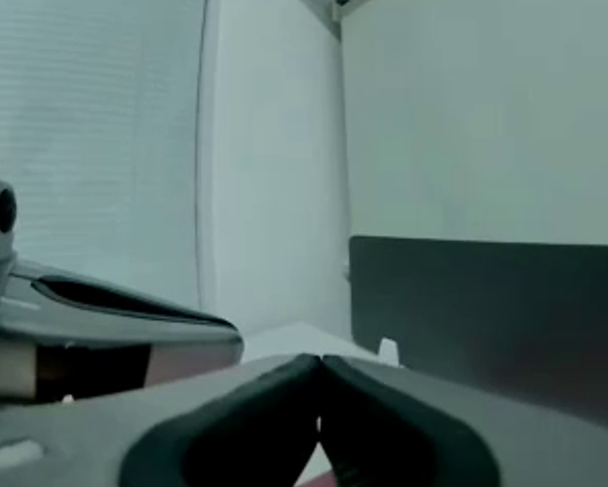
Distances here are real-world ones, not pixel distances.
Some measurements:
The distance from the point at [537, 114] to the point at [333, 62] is 66.8cm.
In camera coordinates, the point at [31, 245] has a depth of 53.6cm.
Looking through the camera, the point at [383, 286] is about 57.7cm away.
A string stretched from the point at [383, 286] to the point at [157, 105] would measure 64.8cm.
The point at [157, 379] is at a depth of 10.7cm.
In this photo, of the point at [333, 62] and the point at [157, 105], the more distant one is the point at [333, 62].
